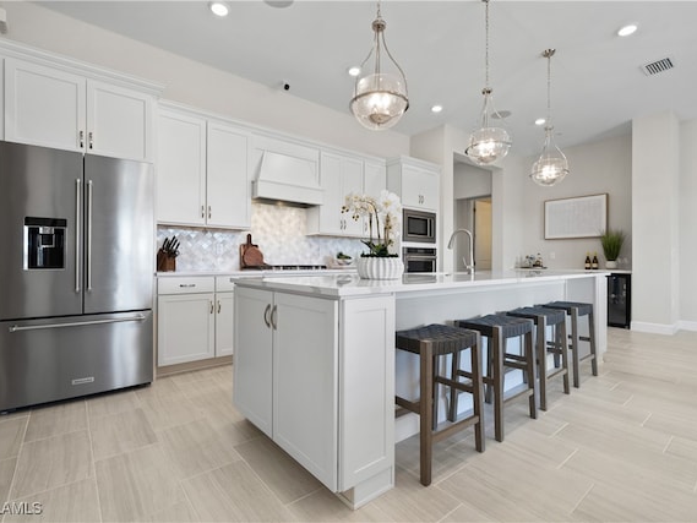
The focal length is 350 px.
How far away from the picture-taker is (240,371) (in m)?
2.14

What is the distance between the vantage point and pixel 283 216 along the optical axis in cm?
442

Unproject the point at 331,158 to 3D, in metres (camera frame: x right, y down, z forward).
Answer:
(-0.22, -1.32, 4.50)

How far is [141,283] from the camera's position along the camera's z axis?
2762 millimetres

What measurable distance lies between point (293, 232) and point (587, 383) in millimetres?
3432

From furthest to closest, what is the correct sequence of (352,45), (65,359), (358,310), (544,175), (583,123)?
1. (583,123)
2. (544,175)
3. (352,45)
4. (65,359)
5. (358,310)

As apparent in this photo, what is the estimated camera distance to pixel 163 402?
2551 mm

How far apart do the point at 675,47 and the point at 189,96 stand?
4929mm

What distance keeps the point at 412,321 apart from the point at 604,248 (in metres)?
5.37

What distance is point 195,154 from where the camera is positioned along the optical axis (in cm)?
345

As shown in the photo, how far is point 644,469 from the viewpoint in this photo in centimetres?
172

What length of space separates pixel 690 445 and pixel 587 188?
543cm

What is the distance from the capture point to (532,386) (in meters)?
2.26

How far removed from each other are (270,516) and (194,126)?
3.33m

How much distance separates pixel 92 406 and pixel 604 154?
7.73 meters

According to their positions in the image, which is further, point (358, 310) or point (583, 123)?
point (583, 123)

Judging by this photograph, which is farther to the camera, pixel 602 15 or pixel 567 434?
pixel 602 15

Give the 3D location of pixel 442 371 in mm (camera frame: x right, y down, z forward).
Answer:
(606, 708, 2259)

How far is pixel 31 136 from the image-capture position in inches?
96.8

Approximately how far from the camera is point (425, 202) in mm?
5248

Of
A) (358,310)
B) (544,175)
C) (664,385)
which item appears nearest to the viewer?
(358,310)

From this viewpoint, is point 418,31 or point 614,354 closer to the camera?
point 418,31

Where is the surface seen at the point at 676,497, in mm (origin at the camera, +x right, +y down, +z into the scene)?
(1411, 1016, 1509)
